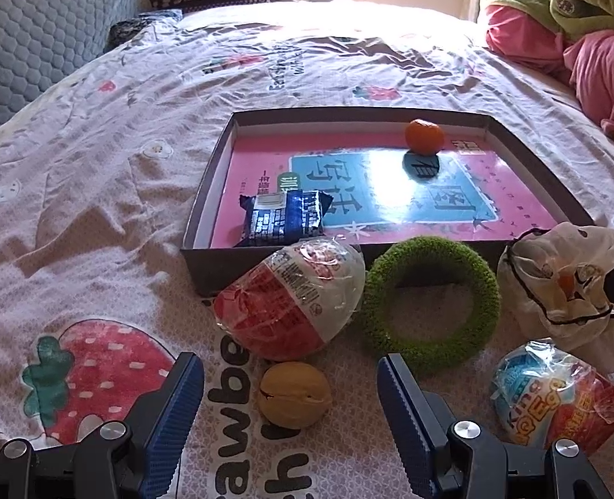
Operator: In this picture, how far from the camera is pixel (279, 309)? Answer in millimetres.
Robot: 159 millimetres
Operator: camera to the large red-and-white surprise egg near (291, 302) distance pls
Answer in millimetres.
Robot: 158 millimetres
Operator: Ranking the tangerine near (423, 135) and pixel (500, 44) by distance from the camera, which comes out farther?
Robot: Pixel (500, 44)
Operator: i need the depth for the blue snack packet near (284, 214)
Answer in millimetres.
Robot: 230 millimetres
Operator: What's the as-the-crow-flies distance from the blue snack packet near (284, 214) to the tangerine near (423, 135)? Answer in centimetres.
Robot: 19.0 centimetres
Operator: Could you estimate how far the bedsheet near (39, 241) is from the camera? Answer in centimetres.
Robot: 25.3 centimetres
